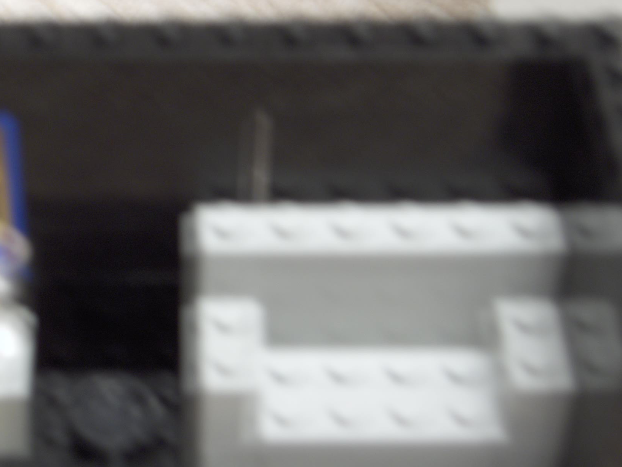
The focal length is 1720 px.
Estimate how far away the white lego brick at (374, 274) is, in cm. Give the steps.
Edge pixels: (181, 271), (562, 271)
Physical span ≈ 5.2 cm
Apparent span = 562 − 181 = 381 px
Depth = focal length × physical span ÷ apparent span = 1720 × 5.2 ÷ 381 = 23.5 cm
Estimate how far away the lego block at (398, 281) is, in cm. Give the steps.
Edge pixels: (181, 272), (562, 272)
Physical span ≈ 5.2 cm
Apparent span = 562 − 181 = 381 px
Depth = focal length × physical span ÷ apparent span = 1720 × 5.2 ÷ 381 = 23.5 cm
